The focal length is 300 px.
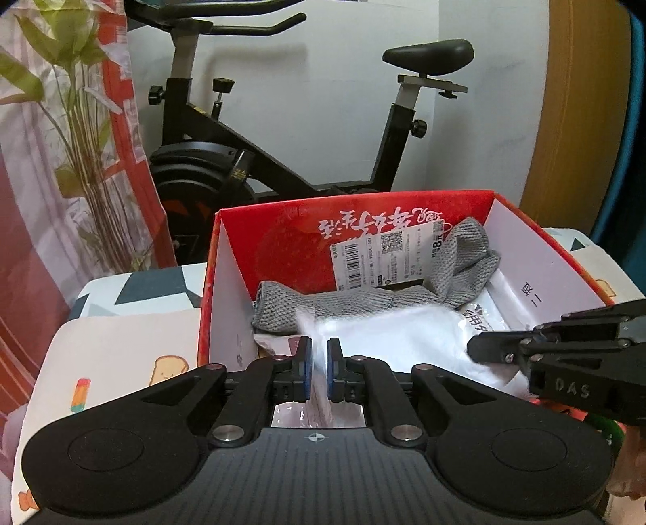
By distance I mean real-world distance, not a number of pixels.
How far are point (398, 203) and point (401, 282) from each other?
0.331 feet

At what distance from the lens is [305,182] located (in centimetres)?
80.3

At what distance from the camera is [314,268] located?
0.311 m

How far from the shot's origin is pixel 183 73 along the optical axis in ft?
1.839

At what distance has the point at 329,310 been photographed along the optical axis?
0.956ft

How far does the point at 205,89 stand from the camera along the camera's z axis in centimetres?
82.3

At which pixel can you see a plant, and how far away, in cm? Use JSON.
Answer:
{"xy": [81, 121], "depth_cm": 32.6}

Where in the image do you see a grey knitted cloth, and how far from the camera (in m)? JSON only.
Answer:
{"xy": [460, 259], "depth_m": 0.310}

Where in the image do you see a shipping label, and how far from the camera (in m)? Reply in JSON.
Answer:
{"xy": [384, 255], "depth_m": 0.318}

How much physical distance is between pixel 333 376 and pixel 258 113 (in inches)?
39.69

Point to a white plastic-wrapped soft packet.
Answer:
(396, 339)

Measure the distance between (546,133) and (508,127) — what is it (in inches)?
5.92

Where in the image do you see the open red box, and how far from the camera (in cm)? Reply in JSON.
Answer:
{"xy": [283, 226], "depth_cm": 27.8}

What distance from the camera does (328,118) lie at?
3.104ft

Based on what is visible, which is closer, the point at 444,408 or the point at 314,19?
the point at 444,408

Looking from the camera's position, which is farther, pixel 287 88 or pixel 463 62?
pixel 287 88

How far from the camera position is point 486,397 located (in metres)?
0.072

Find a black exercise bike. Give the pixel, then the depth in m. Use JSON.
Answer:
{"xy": [242, 154], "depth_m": 0.721}

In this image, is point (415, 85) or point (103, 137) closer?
point (103, 137)

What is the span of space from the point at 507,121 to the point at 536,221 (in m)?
0.274

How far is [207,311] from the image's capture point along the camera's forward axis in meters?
0.167

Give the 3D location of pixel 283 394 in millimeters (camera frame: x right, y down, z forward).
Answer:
(-12, 41, 96)

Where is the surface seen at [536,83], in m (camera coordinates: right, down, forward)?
(0.501, -0.436, 0.450)
